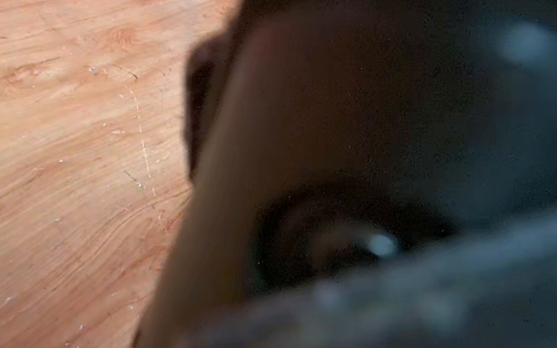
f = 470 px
estimated 3D distance, pixel (219, 3) to pixel (150, 262) (cm): 39.9
pixel (150, 262) depth (cm): 23.3
pixel (76, 70) vs pixel (219, 3) farther: pixel (219, 3)
direct distance pixel (127, 172)–pixel (76, 70) (cm): 12.7
pixel (43, 225)–pixel (112, 189) distance (cm): 5.0
depth of pixel (43, 225) (cm): 22.6
